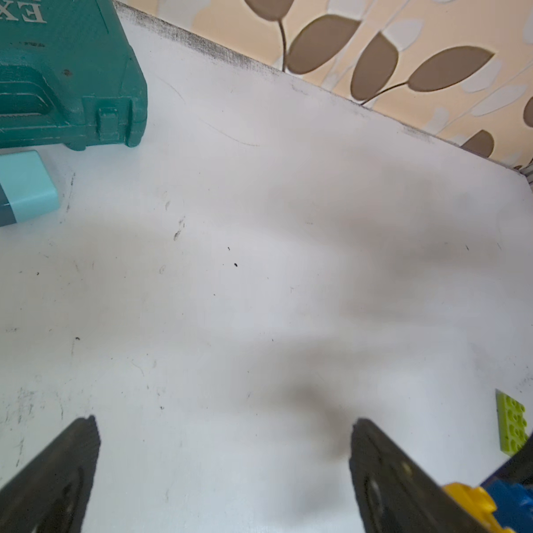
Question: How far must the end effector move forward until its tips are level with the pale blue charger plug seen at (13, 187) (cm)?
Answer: 14 centimetres

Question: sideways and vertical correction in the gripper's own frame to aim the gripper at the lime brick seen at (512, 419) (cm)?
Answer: Right: 34 centimetres, then down: 22 centimetres

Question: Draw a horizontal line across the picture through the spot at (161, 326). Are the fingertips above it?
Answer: No

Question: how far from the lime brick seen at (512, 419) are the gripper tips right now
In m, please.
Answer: 0.44 metres

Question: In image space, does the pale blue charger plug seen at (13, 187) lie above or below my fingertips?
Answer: Above

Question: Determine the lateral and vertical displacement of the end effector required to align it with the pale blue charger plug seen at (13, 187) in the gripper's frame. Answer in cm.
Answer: Left: 15 centimetres, then up: 4 centimetres

